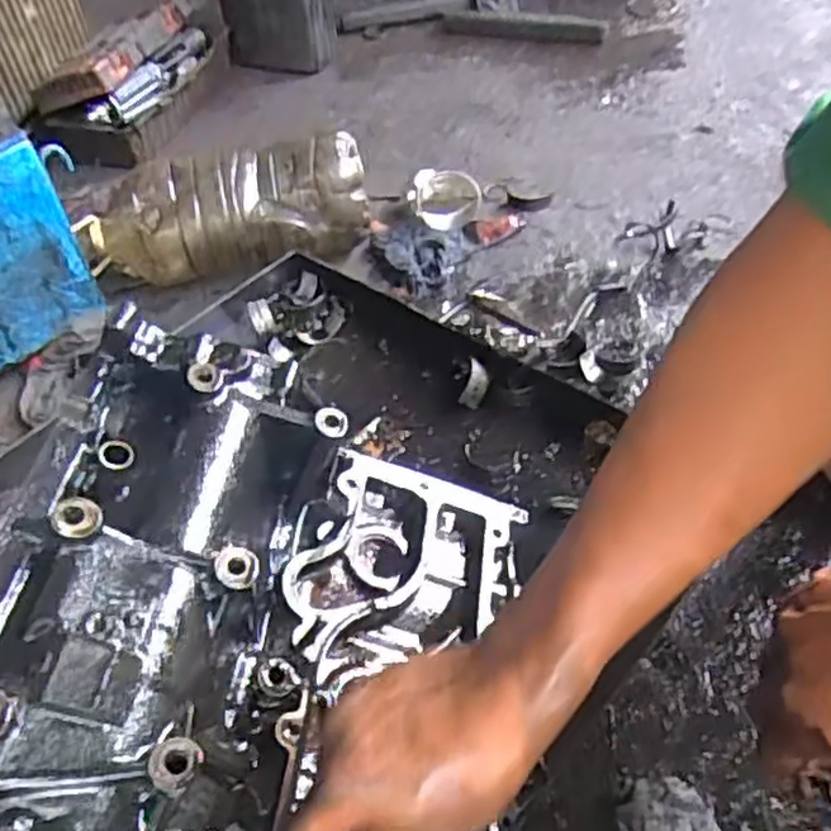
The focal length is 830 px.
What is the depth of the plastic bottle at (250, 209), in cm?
117.7
